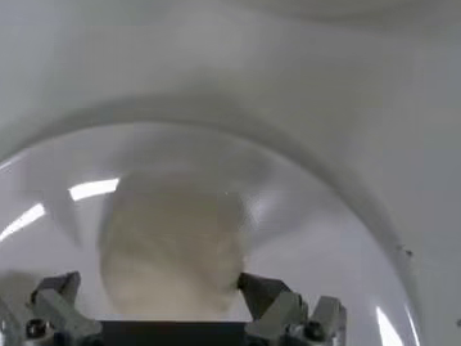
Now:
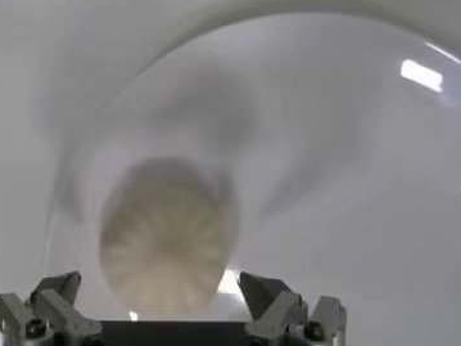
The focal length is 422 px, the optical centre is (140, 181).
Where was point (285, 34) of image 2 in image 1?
[126, 144]
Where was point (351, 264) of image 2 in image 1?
out of view
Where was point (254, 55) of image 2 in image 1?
[95, 165]
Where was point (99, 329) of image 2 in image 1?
on the gripper
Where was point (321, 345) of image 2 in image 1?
on the gripper
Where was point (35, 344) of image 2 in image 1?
on the gripper
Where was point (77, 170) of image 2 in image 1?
out of view
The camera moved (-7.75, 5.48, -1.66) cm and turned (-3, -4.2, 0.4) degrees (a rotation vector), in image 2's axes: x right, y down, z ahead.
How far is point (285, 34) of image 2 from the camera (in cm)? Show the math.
Match in image 1: (126, 144)
Lens distortion: small
Corrected for the turn = (126, 144) rotated by (3, 4.2, -0.4) degrees = (157, 122)
Disparity in x = 157 - 285 = -128 px
Pixels from centre = 157 - 140 = 17 px
Depth = (focal length · move right - pixels from centre · move ahead) / disparity = (422 · (-7.75) - 17 · (-1.66)) / (-128) = (-3270.5 - (-28.22)) / (-128) = -3242.28 / (-128) = 25.3 cm
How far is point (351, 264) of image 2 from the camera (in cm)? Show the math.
Match in image 1: out of view, so can't triangulate
Depth by eye ≈ 27.2 cm
